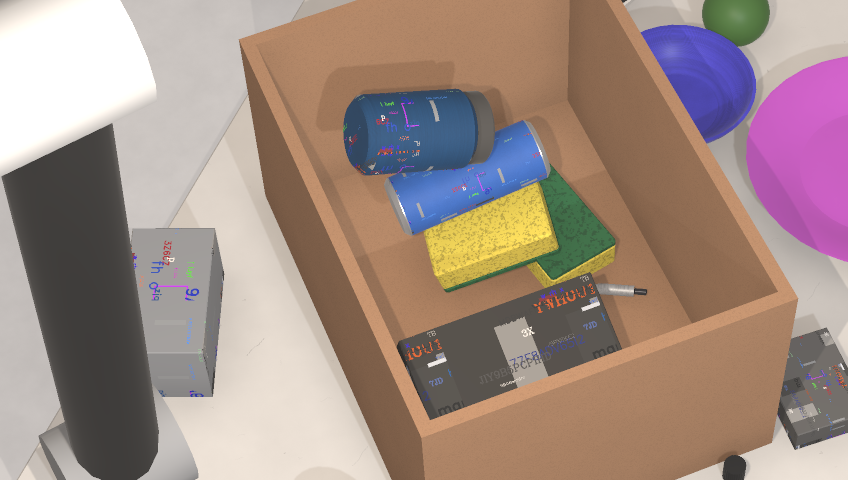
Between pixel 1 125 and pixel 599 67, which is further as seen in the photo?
pixel 599 67

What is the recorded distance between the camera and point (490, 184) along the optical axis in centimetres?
186.5

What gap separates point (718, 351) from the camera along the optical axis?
1667 millimetres

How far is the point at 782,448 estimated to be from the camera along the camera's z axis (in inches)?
71.96

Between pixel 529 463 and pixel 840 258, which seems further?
pixel 840 258

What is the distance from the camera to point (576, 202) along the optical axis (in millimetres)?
1931

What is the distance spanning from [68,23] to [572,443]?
73.3 centimetres

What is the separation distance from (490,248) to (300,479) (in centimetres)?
25.2

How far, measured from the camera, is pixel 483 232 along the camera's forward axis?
6.219 ft

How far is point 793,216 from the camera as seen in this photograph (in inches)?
76.24

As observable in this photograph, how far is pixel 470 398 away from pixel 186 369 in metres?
0.24

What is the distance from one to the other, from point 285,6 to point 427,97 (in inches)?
48.31

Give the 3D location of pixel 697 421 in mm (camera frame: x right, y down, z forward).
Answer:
(214, 142, 1747)

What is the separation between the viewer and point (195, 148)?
2.88 m

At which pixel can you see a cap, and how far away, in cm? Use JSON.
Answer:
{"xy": [734, 468], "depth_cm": 179.8}

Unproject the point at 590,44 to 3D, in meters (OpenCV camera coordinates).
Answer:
(0.142, -0.167, 1.903)

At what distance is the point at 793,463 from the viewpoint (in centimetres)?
182.0

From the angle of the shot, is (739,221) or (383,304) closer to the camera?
(739,221)
